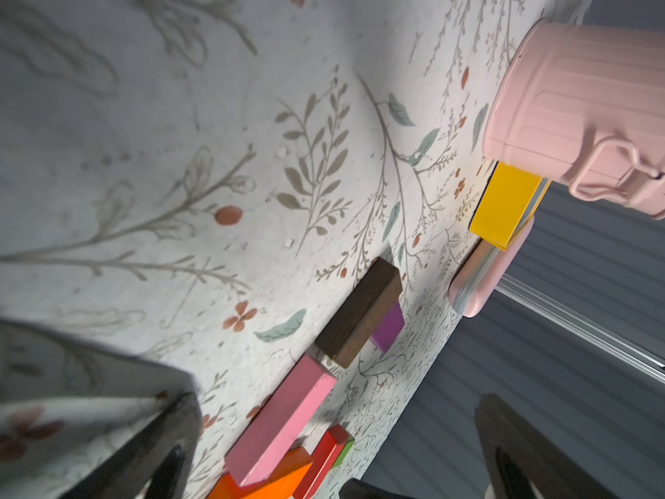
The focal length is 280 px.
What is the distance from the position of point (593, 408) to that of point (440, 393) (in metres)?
0.338

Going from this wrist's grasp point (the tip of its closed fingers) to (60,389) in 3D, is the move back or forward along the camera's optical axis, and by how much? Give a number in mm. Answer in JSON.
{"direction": "back", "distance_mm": 28}

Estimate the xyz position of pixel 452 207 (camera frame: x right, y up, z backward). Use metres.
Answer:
(0.100, 0.032, -0.230)

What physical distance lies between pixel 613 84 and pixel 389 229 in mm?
147

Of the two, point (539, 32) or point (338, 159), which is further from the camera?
point (539, 32)

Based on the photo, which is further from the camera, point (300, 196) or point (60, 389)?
point (300, 196)

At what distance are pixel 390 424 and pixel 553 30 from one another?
25.81 inches

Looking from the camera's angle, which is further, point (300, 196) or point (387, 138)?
point (387, 138)

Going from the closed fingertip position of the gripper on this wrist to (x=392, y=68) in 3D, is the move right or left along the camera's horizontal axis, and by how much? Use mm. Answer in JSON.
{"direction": "right", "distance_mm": 19}

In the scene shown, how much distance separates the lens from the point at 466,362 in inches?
29.57

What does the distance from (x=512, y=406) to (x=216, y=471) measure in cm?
78.5

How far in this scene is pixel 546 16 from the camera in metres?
0.190

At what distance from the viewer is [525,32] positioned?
6.90 inches

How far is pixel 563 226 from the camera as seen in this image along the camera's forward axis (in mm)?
528

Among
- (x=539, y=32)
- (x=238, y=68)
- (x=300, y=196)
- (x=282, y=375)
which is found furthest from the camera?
(x=539, y=32)

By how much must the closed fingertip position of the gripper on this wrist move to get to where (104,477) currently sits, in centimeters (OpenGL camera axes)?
(-5.4, 0.3, 3.2)

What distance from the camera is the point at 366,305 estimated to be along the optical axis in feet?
0.504

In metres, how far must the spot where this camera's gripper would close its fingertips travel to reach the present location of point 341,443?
0.198

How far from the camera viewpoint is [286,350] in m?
0.136

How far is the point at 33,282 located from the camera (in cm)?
5.4

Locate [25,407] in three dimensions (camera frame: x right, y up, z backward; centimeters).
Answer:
(-6.7, -3.2, -6.3)

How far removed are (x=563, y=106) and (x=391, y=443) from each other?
781 millimetres

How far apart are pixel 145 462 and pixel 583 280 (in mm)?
795

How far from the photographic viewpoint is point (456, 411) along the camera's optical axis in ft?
2.329

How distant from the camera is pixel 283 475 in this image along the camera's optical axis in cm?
17.5

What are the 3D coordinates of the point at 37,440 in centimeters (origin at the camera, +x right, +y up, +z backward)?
(-7.0, -4.3, -6.8)

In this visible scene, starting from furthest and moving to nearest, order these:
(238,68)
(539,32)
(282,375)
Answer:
(539,32), (282,375), (238,68)
